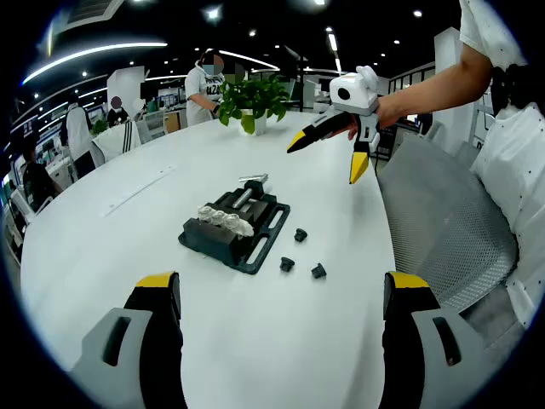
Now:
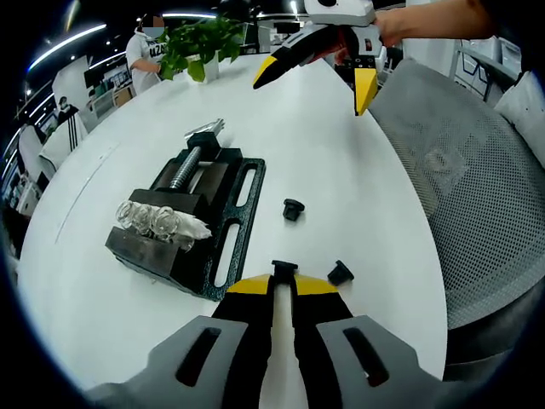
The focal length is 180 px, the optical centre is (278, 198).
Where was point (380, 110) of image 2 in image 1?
[384, 178]
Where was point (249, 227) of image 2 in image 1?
[272, 240]
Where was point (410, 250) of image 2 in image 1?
[372, 271]
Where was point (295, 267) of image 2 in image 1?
[293, 262]
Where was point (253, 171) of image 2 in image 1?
[281, 211]
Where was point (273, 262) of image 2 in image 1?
[282, 258]
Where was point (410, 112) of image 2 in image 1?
[403, 179]
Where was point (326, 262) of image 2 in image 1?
[312, 263]
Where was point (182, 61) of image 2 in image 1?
[237, 112]
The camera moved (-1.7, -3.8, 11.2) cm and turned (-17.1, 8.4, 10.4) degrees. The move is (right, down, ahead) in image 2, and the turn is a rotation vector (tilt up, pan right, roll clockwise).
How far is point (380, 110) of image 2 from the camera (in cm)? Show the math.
In image 1: (384, 178)
Lens distortion: too large to triangulate
Estimated depth ~ 29.8 cm
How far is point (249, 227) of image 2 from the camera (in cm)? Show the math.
In image 1: (272, 240)
Lens distortion: small
Without the rotation = (272, 240) rotated by (17.1, -8.4, -10.4) degrees = (248, 189)
Disparity in y = 189 - 227 = -38 px
Pixels from centre = 189 - 198 = -9 px
Depth = (focal length * move down - pixels from centre * move ahead) / disparity = (180 * (-3.8) - (-9) * 11.2) / (-38) = (-684 - (-100.8)) / (-38) = -583.2 / (-38) = 15.3 cm
